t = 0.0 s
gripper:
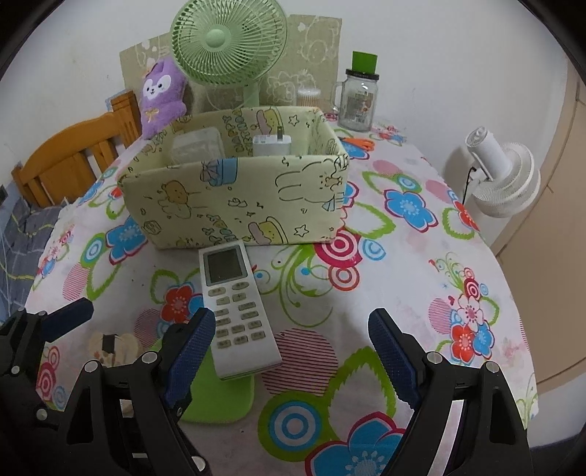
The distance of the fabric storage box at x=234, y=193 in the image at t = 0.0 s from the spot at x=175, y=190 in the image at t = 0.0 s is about 0.05 meters.
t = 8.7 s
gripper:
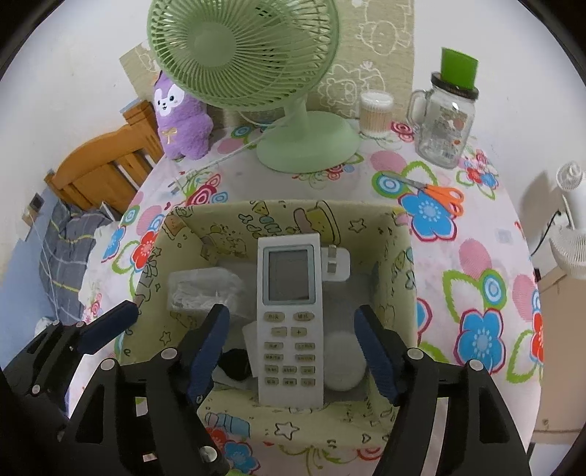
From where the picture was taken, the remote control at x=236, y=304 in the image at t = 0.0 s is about 0.16 meters away.
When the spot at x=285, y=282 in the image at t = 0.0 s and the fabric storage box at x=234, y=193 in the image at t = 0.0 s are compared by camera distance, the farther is the spot at x=285, y=282 in the image at t = 0.0 s.
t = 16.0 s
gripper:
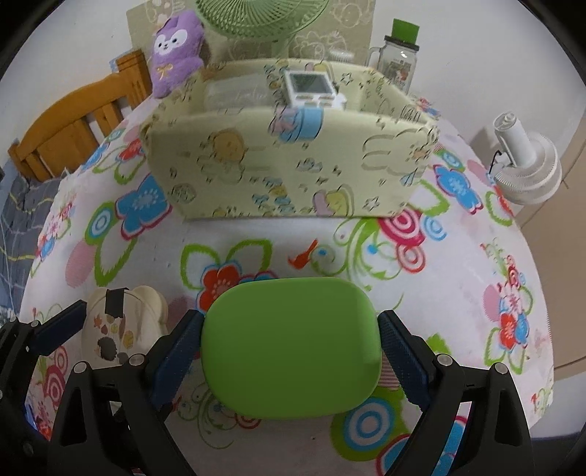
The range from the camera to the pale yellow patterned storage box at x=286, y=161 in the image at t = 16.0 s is 0.13 meters.
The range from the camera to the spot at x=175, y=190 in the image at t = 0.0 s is 0.15 meters.
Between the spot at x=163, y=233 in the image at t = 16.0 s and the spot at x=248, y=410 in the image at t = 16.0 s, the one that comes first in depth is the spot at x=248, y=410 in the image at t = 16.0 s.
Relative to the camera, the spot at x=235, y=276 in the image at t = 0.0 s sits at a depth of 0.18 meters.
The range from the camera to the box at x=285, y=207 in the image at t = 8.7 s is 0.16 meters.
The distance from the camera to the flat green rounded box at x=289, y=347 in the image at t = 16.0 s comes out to 0.10 meters.
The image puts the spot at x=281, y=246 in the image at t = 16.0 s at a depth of 0.18 meters.
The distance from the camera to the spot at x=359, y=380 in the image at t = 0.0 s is 0.15 meters.
